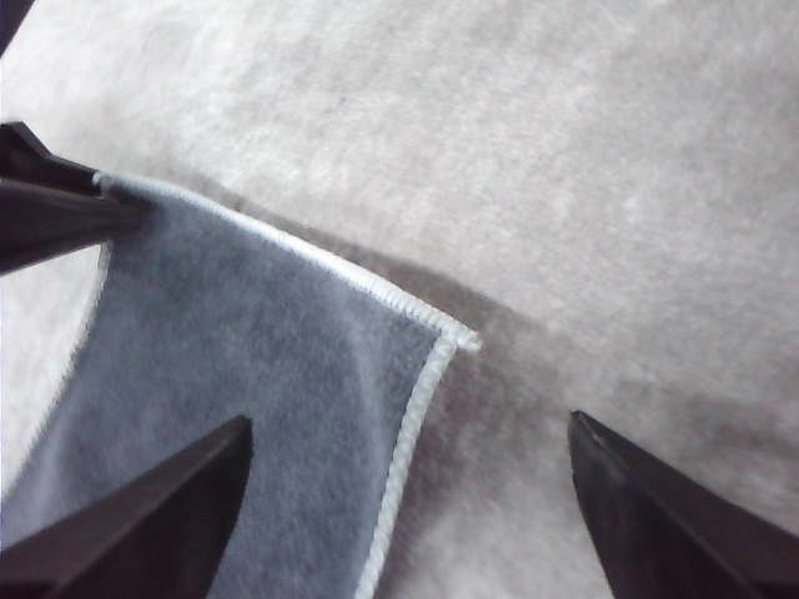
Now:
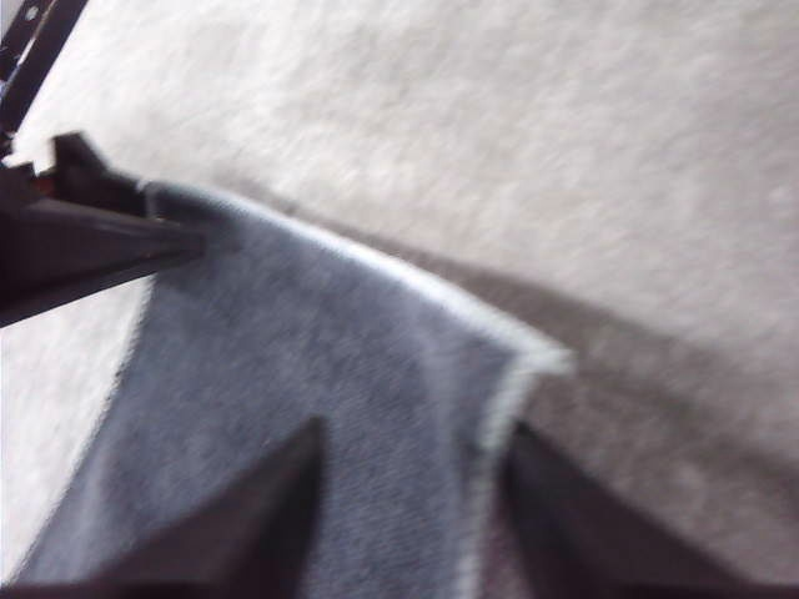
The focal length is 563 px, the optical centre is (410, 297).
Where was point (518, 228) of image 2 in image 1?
[433, 227]
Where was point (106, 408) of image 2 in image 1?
[62, 389]
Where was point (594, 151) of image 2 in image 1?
[496, 163]
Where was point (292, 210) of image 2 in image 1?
[240, 204]
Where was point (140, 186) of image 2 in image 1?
[96, 178]
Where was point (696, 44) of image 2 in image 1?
[577, 76]
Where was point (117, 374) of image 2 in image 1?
[73, 356]
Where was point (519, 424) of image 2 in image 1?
on the gripper
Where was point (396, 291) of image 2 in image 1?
[328, 279]
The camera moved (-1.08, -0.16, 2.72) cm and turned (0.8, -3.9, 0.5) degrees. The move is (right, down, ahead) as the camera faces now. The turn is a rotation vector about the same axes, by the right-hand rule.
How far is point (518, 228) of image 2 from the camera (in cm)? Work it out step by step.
Match in image 1: (433, 227)
Lens distortion: small
Without the rotation = (433, 227) rotated by (-0.8, 3.9, -0.5) degrees = (471, 234)
Parallax in x = 471 - 518 = -47 px
Pixels from centre = 471 - 410 = 61 px
Depth = (focal length * move right - pixels from centre * move ahead) / parallax = (563 * (-1.08) - 61 * 2.72) / (-47) = (-608.04 - 165.92) / (-47) = -773.96 / (-47) = 16.5 cm
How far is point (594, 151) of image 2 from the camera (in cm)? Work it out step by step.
Match in image 1: (496, 163)
Lens distortion: small
Without the rotation = (496, 163) rotated by (-0.8, 3.9, -0.5) degrees = (534, 169)
Parallax in x = 534 - 594 = -60 px
Pixels from centre = 534 - 410 = 124 px
Depth = (focal length * move right - pixels from centre * move ahead) / parallax = (563 * (-1.08) - 124 * 2.72) / (-60) = (-608.04 - 337.28) / (-60) = -945.32 / (-60) = 15.8 cm
